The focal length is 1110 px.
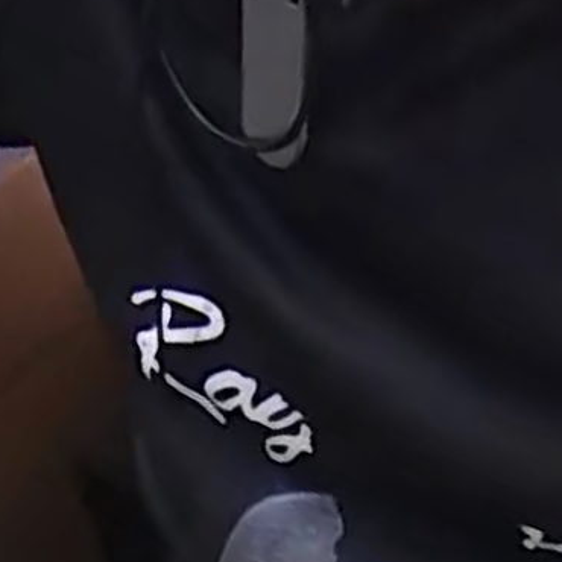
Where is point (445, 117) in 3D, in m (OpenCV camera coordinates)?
(0.029, -0.029, 0.201)

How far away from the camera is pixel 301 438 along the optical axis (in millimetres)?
272

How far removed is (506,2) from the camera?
0.630 feet

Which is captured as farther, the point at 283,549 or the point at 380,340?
the point at 283,549

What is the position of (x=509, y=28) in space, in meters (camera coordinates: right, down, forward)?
(0.039, -0.043, 0.193)

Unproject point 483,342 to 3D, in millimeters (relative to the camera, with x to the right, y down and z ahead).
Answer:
(40, 12, 221)

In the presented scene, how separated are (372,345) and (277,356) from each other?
33mm

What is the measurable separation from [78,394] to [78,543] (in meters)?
0.14

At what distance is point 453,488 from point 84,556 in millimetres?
833

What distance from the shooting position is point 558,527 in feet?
0.76

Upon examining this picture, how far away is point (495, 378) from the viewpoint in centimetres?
22.3

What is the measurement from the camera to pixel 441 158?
20.4 centimetres

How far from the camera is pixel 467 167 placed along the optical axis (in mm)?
203

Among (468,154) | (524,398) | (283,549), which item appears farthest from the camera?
(283,549)

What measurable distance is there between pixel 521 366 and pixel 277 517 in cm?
9.5

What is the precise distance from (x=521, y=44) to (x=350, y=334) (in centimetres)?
7.4

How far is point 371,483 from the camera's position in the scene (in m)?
0.27

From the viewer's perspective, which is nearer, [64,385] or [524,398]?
[524,398]

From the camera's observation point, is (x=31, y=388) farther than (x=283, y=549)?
Yes

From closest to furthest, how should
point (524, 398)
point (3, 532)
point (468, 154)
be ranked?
point (468, 154)
point (524, 398)
point (3, 532)

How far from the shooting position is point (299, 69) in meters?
0.20

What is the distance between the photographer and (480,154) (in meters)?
0.20
